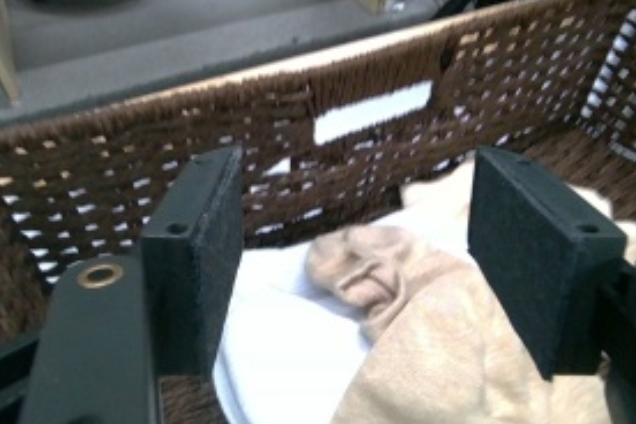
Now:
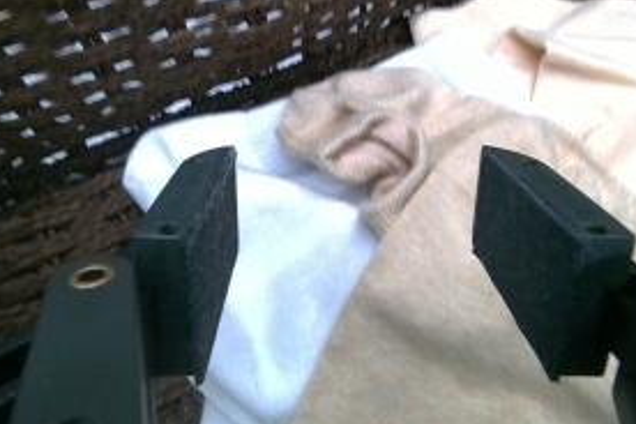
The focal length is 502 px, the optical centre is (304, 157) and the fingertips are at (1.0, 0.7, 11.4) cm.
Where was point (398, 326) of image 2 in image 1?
[383, 405]
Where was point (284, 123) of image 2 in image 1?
[309, 260]
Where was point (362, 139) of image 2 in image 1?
[364, 277]
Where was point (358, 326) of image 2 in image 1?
[355, 403]
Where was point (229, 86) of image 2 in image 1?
[268, 228]
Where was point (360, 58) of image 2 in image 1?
[363, 214]
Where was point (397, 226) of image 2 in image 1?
[384, 337]
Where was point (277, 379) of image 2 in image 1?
out of view
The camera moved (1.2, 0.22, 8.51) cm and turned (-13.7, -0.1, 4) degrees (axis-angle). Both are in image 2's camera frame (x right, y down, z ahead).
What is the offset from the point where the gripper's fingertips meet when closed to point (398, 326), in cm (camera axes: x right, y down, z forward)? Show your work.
Match in image 1: (383, 405)
Lens distortion: small
Without the rotation = (383, 405) rotated by (13.7, 0.1, -4) degrees = (389, 264)
Parallax in y = 264 - 326 = -62 px
Pixels from centre = 264 - 157 = 107 px
Depth = (focal length * move down - pixels from centre * move ahead) / parallax = (502 * 0.22 - 107 * 8.51) / (-62) = (110.44 - 910.57) / (-62) = -800.13 / (-62) = 12.9 cm
Right of the camera = (x - centre x) * depth / focal length = (398 - 304) * 12.9 / 502 = 2.4 cm
Down from the camera = (y - centre y) * depth / focal length = (326 - 157) * 12.9 / 502 = 4.3 cm
From the fingertips = (right, down, depth) - fingertips = (2.4, 4.3, 12.9) - (1.0, 0.7, 11.4) = (1.4, 3.6, 1.5) cm
Would the fingertips close on that exact spot? no
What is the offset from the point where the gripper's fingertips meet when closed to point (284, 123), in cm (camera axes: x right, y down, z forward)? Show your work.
Match in image 1: (309, 260)
Lens distortion: small
Without the rotation = (309, 260) rotated by (13.7, 0.1, -4) degrees = (313, 138)
Parallax in x = 313 - 284 = 29 px
Pixels from centre = 313 - 304 = 9 px
Depth = (focal length * move right - pixels from centre * move ahead) / parallax = (502 * 1.2 - 9 * 8.51) / 29 = (602.4 - 76.59) / 29 = 525.81 / 29 = 18.1 cm
Right of the camera = (x - centre x) * depth / focal length = (284 - 304) * 18.1 / 502 = -0.7 cm
Down from the camera = (y - centre y) * depth / focal length = (123 - 157) * 18.1 / 502 = -1.2 cm
From the fingertips = (right, down, depth) - fingertips = (-0.7, -1.2, 18.1) - (1.0, 0.7, 11.4) = (-1.7, -1.9, 6.7) cm
Would the fingertips close on that exact spot? no
